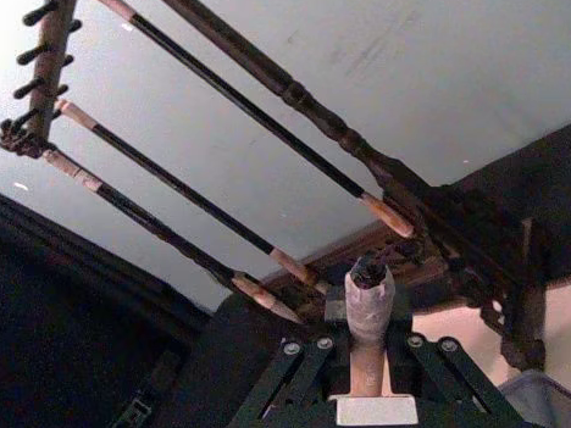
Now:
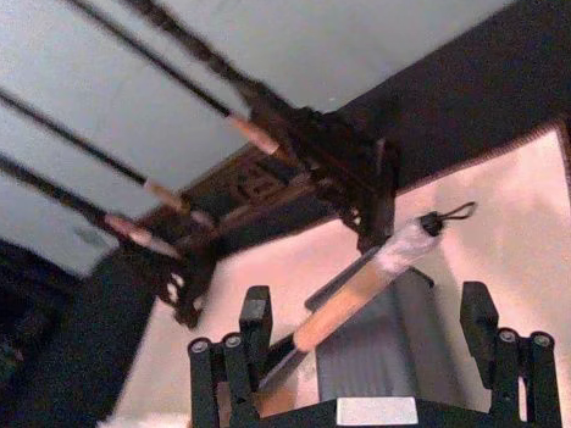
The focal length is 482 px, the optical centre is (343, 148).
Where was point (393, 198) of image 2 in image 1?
[543, 292]
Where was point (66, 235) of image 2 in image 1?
[198, 274]
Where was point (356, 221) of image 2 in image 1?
[500, 320]
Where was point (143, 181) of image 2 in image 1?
[269, 250]
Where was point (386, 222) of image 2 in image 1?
[535, 323]
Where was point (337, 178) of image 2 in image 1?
[478, 268]
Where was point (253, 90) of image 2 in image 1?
[387, 171]
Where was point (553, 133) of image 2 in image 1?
out of view
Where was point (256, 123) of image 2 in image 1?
[390, 205]
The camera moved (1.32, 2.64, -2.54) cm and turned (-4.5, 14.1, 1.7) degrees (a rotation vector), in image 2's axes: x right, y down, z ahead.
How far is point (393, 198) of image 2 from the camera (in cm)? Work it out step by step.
Same point in image 1: (543, 292)
Lens distortion: small
Corrected for the turn = (543, 292) rotated by (4.5, -14.1, -1.7) degrees = (415, 240)
Disparity in y = 240 − 198 = 42 px
Pixels from centre = 240 − 148 = 92 px
Depth = (focal length × move down − pixels from centre × move ahead) / disparity = (482 × 2.64 − 92 × (-2.54)) / 42 = (1272.48 − (-233.68)) / 42 = 1506.16 / 42 = 35.9 cm
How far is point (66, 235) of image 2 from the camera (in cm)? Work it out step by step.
Same point in image 1: (198, 274)
Lens distortion: small
Corrected for the turn = (198, 274) rotated by (4.5, -14.1, -1.7) degrees = (63, 252)
Disparity in y = 252 − 235 = 17 px
Pixels from centre = 252 − 148 = 104 px
Depth = (focal length × move down − pixels from centre × move ahead) / disparity = (482 × 2.64 − 104 × (-2.54)) / 17 = (1272.48 − (-264.16)) / 17 = 1536.64 / 17 = 90.4 cm
